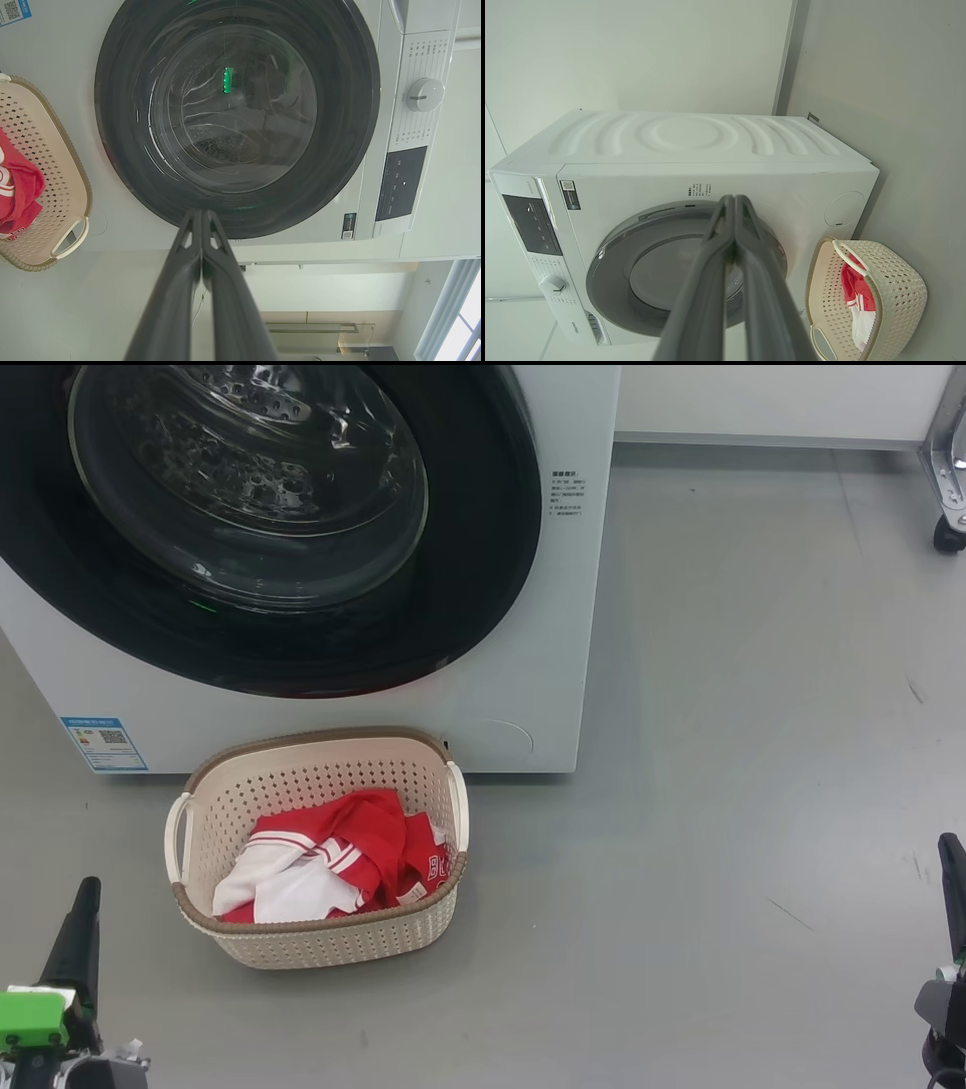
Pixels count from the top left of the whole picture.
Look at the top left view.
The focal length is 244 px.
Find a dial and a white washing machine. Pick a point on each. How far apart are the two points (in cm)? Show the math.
Dial: at (423, 95), depth ≈ 40.7 cm
White washing machine: at (49, 45), depth ≈ 42.0 cm
Difference in the image plane ≈ 66.1 cm
Depth difference = 42.0 - 40.7 = 1.3 cm
Distance = √(difference in the image plane² + depth difference²) = √(66.1² + 1.3²) = 66.1 cm
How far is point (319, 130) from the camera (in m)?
0.43
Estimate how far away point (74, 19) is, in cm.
40.2
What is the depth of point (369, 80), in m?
0.37
